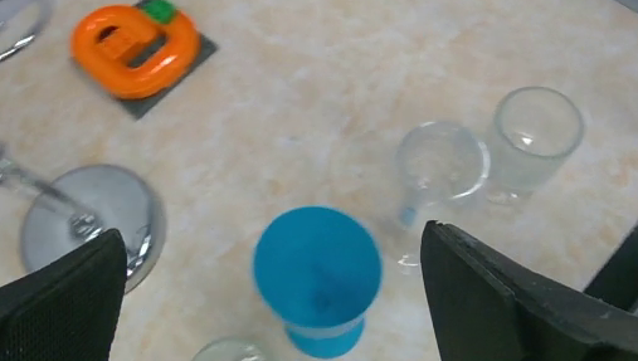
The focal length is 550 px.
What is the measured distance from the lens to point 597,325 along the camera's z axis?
83mm

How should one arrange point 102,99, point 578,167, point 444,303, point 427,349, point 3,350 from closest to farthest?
point 3,350 → point 444,303 → point 427,349 → point 578,167 → point 102,99

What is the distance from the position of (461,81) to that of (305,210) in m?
0.31

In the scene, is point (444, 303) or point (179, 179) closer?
point (444, 303)

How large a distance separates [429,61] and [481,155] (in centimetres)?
27.5

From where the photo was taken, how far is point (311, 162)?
0.57m

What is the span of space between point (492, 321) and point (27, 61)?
687mm

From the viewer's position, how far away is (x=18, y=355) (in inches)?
3.24

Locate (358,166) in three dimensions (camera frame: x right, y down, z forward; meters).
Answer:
(0.039, -0.015, 0.564)

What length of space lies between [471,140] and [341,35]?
308 mm

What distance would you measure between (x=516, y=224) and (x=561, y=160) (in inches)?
4.26

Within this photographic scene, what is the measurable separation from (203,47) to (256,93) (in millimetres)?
94

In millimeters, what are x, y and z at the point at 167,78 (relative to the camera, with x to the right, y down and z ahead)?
(-170, -115, 598)

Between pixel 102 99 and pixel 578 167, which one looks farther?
pixel 102 99

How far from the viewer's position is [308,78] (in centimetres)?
61.1

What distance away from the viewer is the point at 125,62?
0.60 meters

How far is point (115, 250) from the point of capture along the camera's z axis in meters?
0.13

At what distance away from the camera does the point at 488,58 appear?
61.1cm

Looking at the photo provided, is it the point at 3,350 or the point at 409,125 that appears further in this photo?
the point at 409,125

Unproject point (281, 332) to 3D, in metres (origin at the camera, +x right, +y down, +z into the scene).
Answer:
(-0.035, 0.139, 0.499)

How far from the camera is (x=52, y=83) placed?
624mm

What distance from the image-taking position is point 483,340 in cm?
10.8

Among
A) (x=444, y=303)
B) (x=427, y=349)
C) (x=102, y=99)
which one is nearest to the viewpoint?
(x=444, y=303)
